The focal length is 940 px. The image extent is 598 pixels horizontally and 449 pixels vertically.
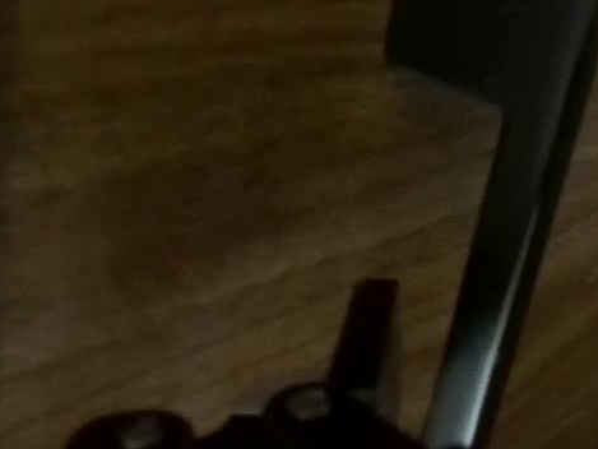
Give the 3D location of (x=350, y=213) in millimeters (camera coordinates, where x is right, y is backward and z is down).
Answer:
(9, -167, -2)

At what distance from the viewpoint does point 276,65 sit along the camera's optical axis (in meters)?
0.136

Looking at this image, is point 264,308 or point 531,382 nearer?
point 264,308

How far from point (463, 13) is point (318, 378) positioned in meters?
0.076

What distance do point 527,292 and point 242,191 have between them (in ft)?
0.166

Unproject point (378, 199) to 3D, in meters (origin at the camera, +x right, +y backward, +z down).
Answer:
(0.015, -0.171, -0.005)

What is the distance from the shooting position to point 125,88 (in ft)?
0.381

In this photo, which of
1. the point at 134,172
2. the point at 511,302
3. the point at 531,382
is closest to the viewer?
the point at 134,172

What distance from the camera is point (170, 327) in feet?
0.461

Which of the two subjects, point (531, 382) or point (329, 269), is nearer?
point (329, 269)

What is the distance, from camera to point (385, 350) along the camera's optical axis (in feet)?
0.437

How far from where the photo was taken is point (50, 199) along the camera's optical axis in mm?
115

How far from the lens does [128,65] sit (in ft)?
0.377

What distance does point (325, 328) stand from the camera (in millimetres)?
176

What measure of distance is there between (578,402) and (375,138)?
24.4 centimetres

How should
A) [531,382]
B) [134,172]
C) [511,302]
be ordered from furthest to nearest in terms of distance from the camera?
[531,382] → [511,302] → [134,172]

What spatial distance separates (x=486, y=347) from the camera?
6.22 inches

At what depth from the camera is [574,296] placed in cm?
30.5

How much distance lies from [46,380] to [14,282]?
0.017 metres

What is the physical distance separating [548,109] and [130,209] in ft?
0.203

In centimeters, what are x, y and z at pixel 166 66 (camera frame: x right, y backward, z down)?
(-1.6, -12.0, -1.9)
